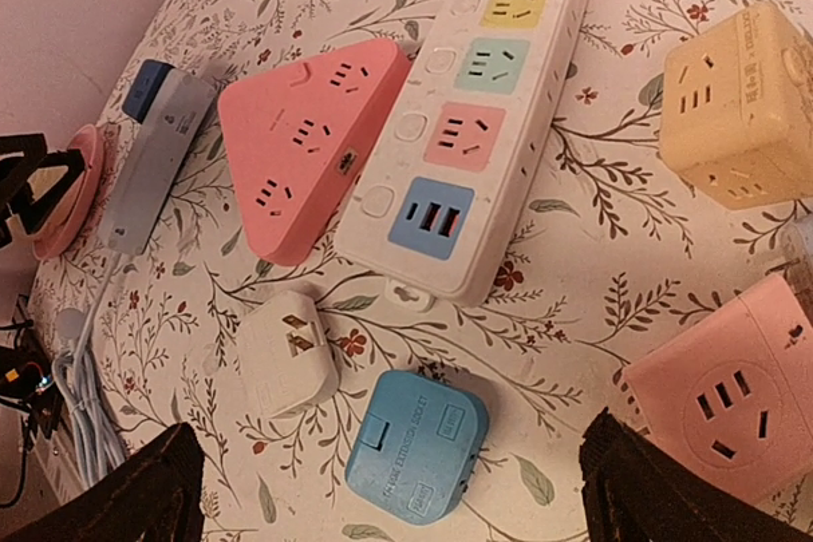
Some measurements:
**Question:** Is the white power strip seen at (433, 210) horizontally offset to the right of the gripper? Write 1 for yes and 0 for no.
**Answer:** 1

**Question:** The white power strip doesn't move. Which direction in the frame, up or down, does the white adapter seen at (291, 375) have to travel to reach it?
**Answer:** Up

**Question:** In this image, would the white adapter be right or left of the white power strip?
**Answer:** Left

